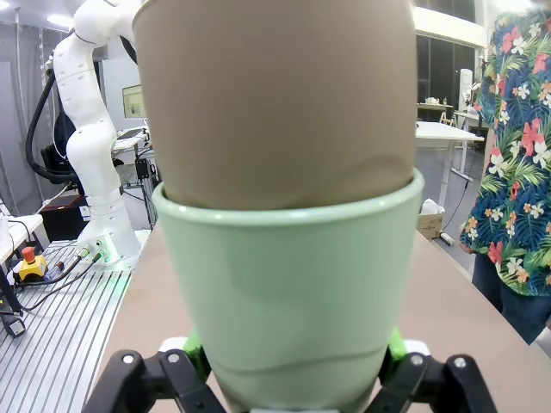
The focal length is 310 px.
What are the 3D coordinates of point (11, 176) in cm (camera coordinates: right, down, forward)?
(-338.3, -50.7, 290.0)

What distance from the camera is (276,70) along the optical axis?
0.054m

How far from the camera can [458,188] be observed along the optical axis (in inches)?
130.56

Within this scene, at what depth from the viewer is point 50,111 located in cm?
364.7

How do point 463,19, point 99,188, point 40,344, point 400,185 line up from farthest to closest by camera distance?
point 463,19 → point 99,188 → point 40,344 → point 400,185

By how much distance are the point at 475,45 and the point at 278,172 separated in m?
8.254

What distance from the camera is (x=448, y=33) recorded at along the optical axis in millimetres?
5442

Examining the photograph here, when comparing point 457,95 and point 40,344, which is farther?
point 457,95

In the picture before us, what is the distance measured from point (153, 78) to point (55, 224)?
2442 millimetres

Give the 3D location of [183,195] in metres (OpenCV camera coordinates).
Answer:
(-0.022, -0.005, 0.071)

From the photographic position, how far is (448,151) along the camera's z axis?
6.493 ft

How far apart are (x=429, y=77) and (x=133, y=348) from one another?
25.558 feet

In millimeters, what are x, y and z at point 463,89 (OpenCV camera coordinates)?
(4207, -2844, 5584)

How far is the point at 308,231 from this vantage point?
0.062 meters

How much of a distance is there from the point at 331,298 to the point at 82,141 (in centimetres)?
80.4

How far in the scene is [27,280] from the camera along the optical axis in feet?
2.306

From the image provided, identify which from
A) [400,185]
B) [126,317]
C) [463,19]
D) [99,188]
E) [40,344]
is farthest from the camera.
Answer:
[463,19]

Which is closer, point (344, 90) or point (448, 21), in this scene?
point (344, 90)

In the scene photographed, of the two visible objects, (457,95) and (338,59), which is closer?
(338,59)

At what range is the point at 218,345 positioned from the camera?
0.085 meters

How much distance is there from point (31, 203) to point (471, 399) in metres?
4.743

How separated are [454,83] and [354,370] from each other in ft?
26.315

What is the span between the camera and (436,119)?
608.5 cm
